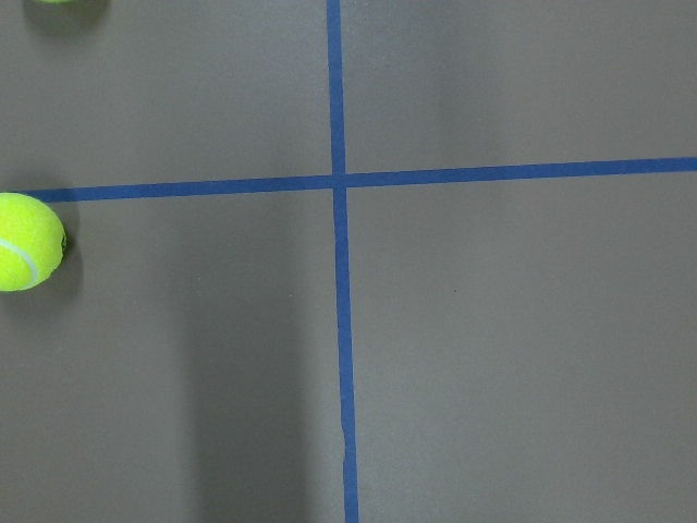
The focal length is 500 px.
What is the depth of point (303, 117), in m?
0.372
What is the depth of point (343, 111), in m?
0.370
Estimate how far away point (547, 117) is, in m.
0.363
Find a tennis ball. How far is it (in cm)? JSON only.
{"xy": [33, 234], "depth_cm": 33.0}
